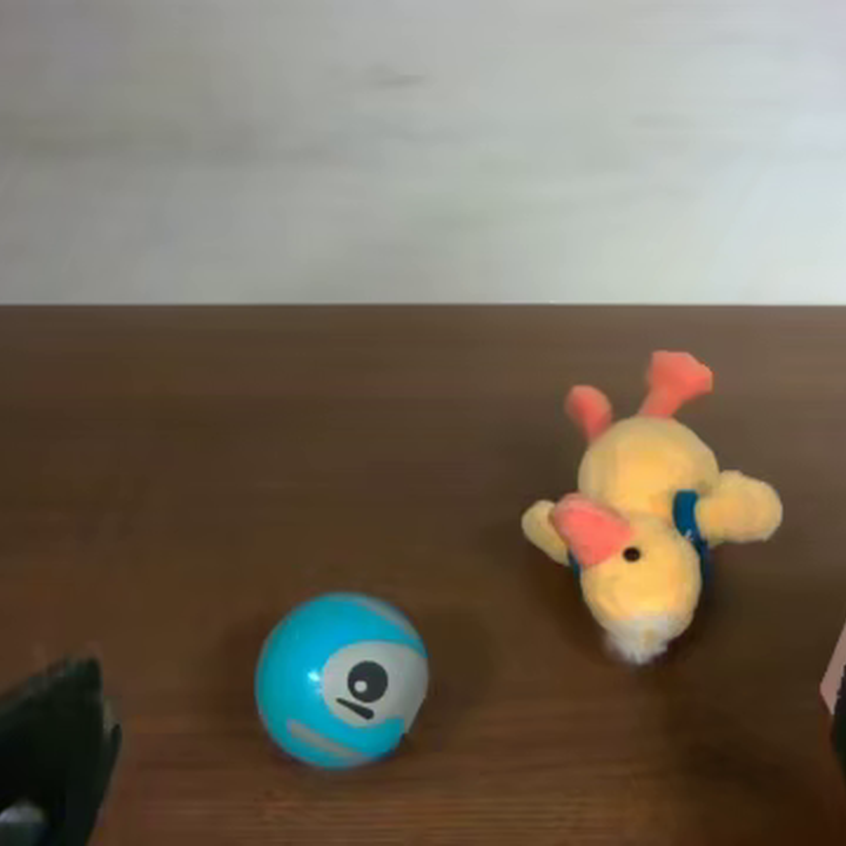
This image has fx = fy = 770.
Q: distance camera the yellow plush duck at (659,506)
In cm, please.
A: Estimated at 32.7 cm.
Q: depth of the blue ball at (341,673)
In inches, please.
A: The blue ball at (341,673) sits about 9.4 in away.
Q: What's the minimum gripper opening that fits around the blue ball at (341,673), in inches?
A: 2.2 in
